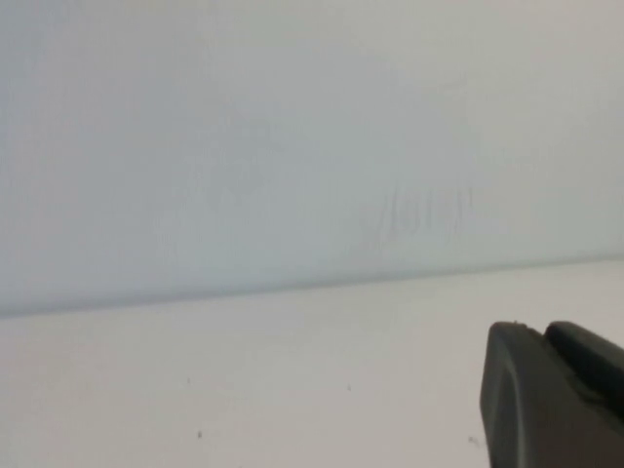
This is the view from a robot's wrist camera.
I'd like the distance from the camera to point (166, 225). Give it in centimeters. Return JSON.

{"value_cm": 64.6}

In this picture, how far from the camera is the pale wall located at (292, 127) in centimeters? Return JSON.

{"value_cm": 62.6}

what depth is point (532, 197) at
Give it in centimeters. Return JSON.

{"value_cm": 69.9}

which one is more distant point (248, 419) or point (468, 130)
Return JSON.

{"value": "point (468, 130)"}

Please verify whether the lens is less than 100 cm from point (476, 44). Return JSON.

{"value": true}

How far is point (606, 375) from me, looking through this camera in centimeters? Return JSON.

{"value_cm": 8.7}

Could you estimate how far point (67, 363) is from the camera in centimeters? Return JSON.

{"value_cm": 56.3}

